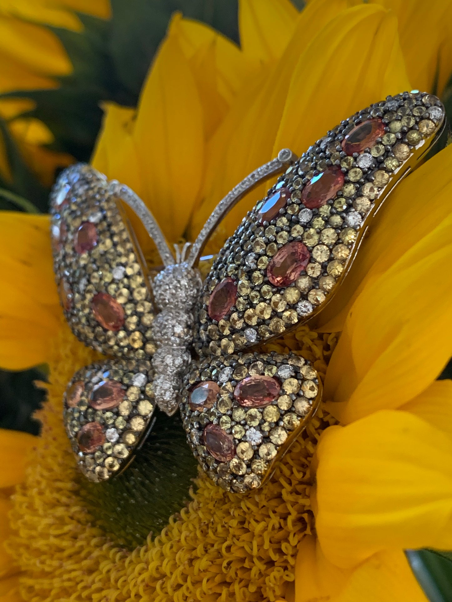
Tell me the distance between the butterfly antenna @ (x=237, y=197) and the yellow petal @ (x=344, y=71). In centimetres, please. 2.1cm.
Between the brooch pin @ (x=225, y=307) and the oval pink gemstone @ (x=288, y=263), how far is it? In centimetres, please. 1.0cm.
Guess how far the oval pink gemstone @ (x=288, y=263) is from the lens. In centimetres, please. 10.1cm.
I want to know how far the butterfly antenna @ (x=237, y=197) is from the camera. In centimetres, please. 11.6cm.
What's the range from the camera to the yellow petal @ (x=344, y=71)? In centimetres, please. 10.9cm.
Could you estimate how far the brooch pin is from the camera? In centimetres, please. 10.6cm.
